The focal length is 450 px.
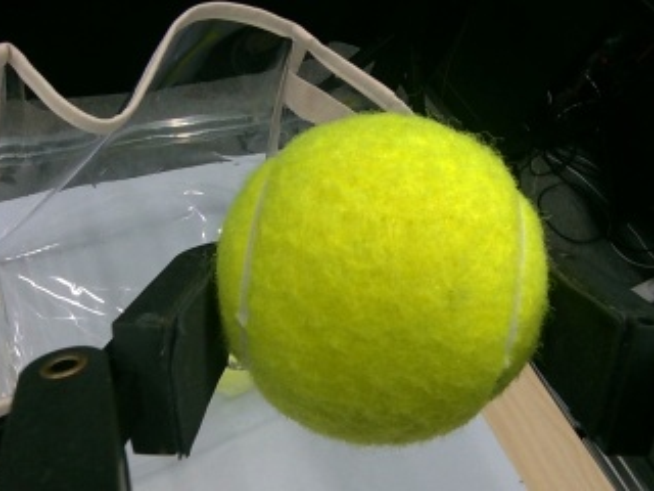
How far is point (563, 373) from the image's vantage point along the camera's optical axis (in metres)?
0.082

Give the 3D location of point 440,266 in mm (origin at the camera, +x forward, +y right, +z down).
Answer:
(65, 17, 3)

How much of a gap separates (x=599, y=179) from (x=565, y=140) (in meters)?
0.206

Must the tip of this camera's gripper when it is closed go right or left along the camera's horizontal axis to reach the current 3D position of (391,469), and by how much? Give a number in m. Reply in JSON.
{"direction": "right", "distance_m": 0.041}

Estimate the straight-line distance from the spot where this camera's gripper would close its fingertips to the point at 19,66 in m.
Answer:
0.221

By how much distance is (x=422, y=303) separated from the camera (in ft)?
0.214

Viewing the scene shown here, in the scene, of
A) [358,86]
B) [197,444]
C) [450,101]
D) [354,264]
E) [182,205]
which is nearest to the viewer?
[354,264]

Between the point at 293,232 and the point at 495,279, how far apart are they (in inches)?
1.26

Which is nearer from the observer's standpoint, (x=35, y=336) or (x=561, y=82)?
(x=35, y=336)

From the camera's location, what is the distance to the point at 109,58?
1.106 m

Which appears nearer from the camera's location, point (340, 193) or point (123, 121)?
point (340, 193)

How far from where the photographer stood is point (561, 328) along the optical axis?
0.269 feet

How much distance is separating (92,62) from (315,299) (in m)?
1.262

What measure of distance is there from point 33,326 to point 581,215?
1.698 m

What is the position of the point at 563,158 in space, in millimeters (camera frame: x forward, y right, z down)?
(1740, 940, -346)

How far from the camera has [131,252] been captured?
0.398m

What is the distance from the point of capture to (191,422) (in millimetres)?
75

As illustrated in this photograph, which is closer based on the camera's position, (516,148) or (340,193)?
(340,193)

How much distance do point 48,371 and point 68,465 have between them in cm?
2.0

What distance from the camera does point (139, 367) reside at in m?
0.068

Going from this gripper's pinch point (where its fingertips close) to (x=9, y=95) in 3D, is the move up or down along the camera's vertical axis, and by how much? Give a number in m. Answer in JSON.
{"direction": "up", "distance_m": 0.088}

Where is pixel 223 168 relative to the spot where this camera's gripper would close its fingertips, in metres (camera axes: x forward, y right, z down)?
(0.358, -0.120, -0.087)

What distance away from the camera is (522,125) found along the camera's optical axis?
1.510 meters

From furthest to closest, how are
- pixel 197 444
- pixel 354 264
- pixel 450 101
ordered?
pixel 450 101, pixel 197 444, pixel 354 264

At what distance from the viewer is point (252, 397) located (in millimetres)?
358

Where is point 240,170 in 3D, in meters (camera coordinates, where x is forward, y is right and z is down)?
(0.476, -0.092, -0.080)
